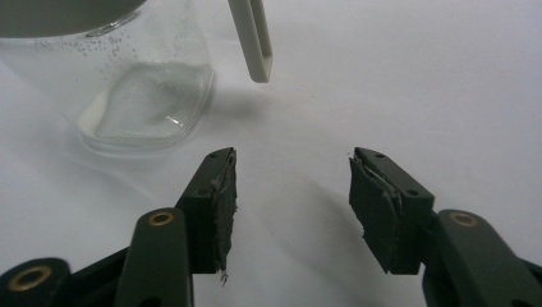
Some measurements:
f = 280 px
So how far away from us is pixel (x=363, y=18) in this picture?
Close to 19.6 cm.
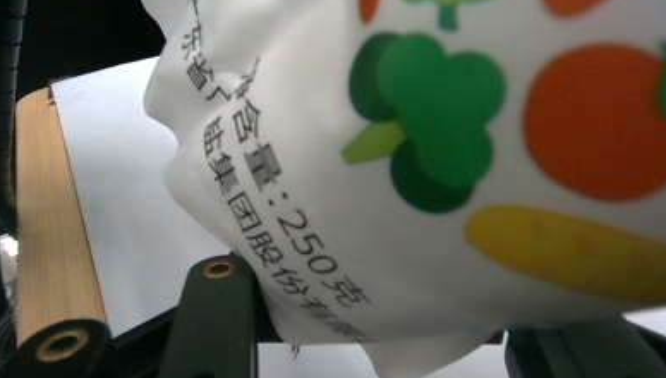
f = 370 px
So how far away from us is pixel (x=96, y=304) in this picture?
Close to 17.1 cm.
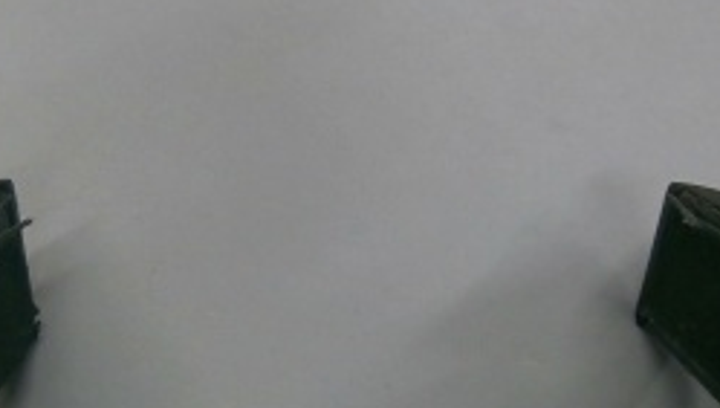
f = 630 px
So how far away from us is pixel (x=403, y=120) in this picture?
Close to 11.4 cm.
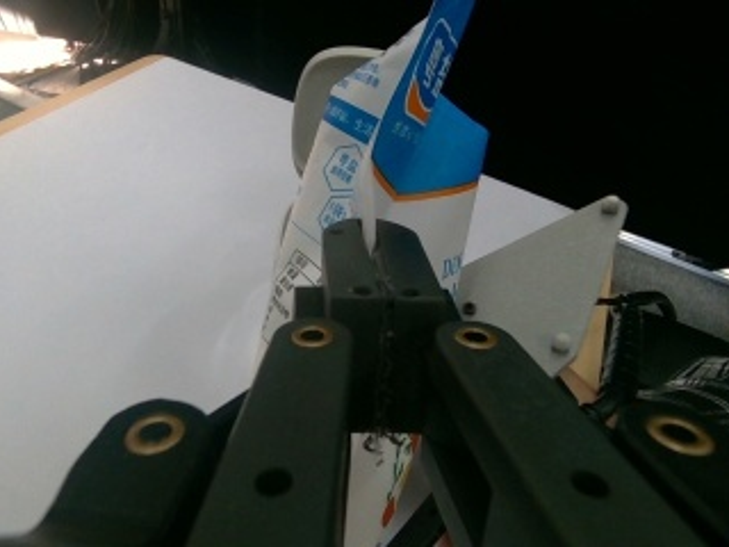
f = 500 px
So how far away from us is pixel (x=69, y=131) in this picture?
Close to 45.2 cm.
